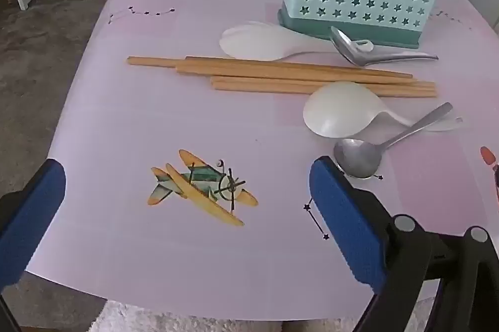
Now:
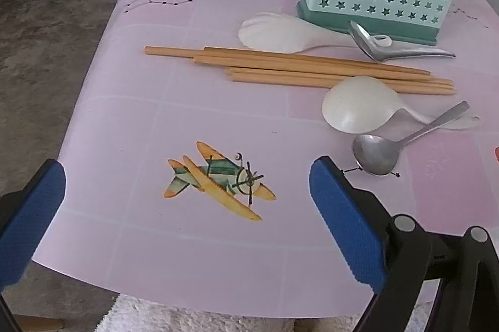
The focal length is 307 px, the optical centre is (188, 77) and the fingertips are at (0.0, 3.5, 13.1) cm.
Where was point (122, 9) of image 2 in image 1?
[105, 20]
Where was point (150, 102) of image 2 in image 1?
[133, 112]
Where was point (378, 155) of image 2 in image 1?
[359, 159]
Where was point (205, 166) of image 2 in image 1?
[187, 173]
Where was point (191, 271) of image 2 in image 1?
[176, 276]
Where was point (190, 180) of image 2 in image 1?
[173, 187]
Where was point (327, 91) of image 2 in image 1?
[308, 97]
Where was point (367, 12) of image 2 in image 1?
[347, 17]
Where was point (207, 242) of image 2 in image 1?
[191, 247]
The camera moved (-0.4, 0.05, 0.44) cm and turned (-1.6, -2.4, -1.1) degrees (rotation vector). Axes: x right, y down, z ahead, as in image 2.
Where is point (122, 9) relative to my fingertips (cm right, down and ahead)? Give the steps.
Match in image 1: (105, 20)
Lens distortion: small
Corrected for the turn = (105, 20) rotated by (1.6, 2.4, 1.1) degrees = (119, 10)
Disparity in x = 119 - 122 = -3 px, too small to triangulate
Depth: about 35.1 cm
Right of the camera: about -7.8 cm
Down from the camera: about -8.0 cm
From the fingertips = (right, down, depth) - fingertips = (-7.8, -8.0, 35.1) - (0.0, 3.5, 13.1) = (-7.8, -11.5, 22.0) cm
Between the fingers? no
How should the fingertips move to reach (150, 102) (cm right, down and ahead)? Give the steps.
Match in image 1: (133, 112)
Lens distortion: small
Corrected for the turn = (133, 112) rotated by (1.6, 2.4, 1.1) degrees = (146, 102)
Disparity in x = 146 - 150 = -4 px, too small to triangulate
Depth: about 24.0 cm
Right of the camera = (x - centre x) * depth / focal length = (150 - 188) * 24.0 / 307 = -3.0 cm
Down from the camera = (y - centre y) * depth / focal length = (102 - 77) * 24.0 / 307 = 2.0 cm
From the fingertips = (right, down, depth) - fingertips = (-3.0, 2.0, 24.0) - (0.0, 3.5, 13.1) = (-3.0, -1.5, 10.9) cm
Between the fingers? no
